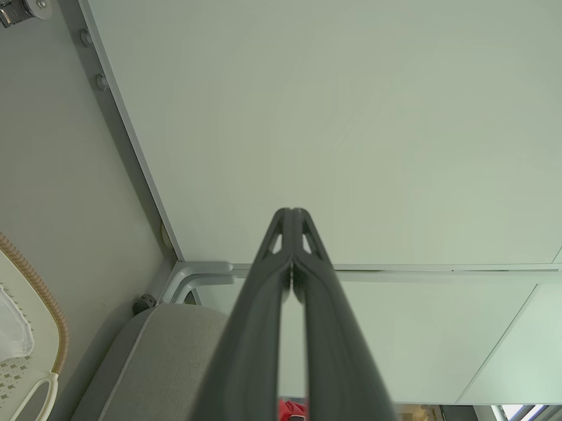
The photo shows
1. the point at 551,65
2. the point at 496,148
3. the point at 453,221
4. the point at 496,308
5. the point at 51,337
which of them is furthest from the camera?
the point at 496,308

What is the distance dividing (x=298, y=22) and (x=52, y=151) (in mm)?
579

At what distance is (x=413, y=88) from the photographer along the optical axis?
0.602m

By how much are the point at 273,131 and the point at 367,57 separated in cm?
25.5

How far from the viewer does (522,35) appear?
52.3 centimetres

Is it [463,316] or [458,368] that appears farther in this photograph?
[458,368]

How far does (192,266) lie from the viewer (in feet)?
3.063

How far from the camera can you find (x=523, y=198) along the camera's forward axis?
69.5cm

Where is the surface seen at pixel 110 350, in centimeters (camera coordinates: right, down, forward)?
(-43.4, 35.7, 69.5)

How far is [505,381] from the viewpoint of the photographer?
1127 millimetres

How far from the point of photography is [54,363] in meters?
0.411

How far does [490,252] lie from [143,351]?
982 mm

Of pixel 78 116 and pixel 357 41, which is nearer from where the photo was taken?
pixel 357 41

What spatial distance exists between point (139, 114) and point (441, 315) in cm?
112.2

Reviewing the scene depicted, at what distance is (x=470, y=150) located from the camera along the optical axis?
2.133 feet

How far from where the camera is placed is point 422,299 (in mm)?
930

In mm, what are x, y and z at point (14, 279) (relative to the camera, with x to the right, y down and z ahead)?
(-350, 90, 356)
